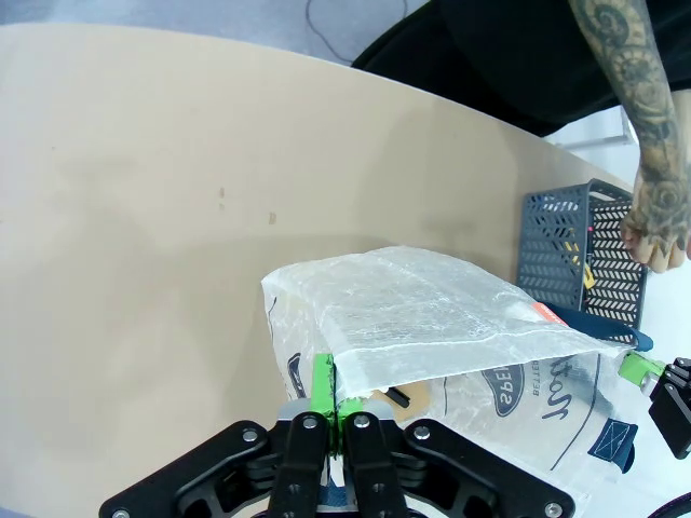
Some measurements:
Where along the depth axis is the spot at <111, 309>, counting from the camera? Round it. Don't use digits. ten inches
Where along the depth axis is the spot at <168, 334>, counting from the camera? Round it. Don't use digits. eleven inches
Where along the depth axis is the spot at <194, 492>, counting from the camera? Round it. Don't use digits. three inches
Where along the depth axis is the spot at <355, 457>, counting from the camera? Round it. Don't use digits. three inches
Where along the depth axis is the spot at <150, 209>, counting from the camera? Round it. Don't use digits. ten inches
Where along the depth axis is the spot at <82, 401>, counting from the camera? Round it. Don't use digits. nine inches
